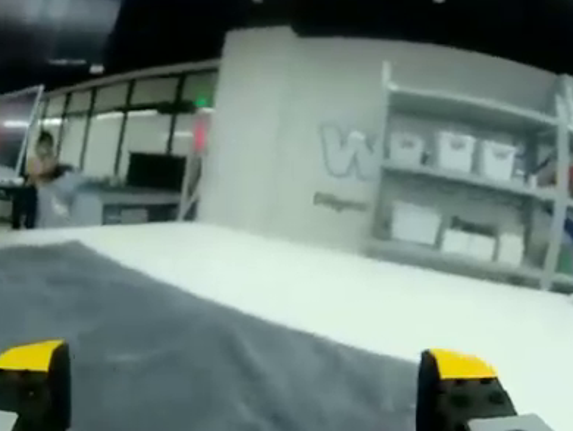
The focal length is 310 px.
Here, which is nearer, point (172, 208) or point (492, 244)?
point (492, 244)

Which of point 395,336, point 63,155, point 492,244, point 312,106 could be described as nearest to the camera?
point 395,336

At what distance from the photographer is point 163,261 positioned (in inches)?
24.70

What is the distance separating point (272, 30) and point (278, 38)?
0.130 meters

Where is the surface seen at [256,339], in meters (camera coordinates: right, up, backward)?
(-0.033, -0.153, -0.364)

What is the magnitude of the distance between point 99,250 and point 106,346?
1.276 feet

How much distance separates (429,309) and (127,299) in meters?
0.571

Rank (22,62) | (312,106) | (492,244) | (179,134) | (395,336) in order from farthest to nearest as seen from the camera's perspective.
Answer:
(179,134) → (312,106) → (492,244) → (22,62) → (395,336)

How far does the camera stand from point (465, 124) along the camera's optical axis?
2.378 m

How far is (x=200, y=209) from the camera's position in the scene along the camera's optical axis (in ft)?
9.992

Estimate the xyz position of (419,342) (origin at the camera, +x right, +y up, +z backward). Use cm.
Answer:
(21.0, -19.0, -42.2)

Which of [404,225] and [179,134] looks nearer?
[404,225]

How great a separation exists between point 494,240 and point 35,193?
396.9 cm

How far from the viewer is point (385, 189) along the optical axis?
2.668 metres

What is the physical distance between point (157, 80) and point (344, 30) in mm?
2715

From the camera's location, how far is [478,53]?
2339 mm

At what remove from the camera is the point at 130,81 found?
404.5 cm

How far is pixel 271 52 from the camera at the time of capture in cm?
278.5

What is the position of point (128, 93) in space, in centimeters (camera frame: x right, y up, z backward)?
(-234.7, 188.1, -405.4)

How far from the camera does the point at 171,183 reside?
3.118 metres

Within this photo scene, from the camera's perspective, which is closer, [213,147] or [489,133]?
[489,133]

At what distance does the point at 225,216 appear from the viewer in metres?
3.002

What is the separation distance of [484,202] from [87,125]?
559.6cm
